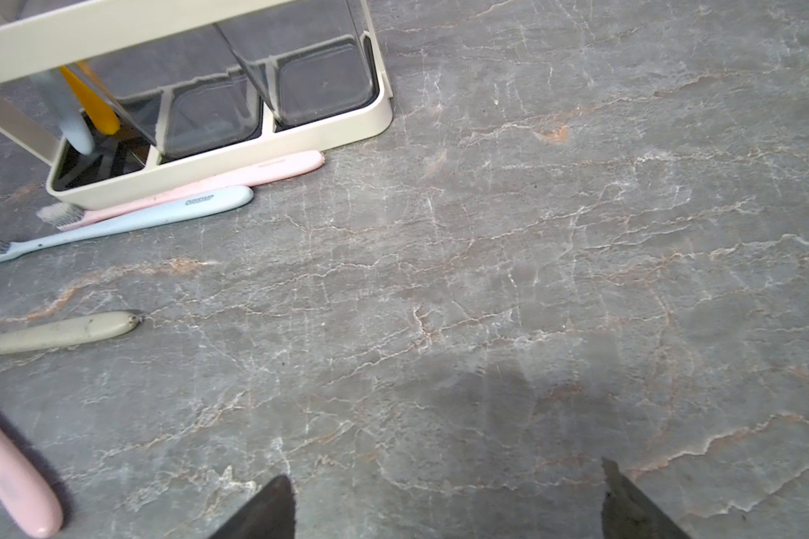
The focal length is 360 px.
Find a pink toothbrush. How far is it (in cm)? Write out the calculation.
Location: (243, 176)
Edges: (44, 220), (324, 161)
Size in pixels = √((324 − 44)² + (220 − 161)²) = 286 px
True size ≈ 18.4 cm
Depth = focal length × true size / size in pixels = 360 × 18.4 / 286 = 23.2 cm
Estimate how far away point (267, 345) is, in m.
0.190
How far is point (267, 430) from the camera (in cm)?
17.2
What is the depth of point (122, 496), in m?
0.168
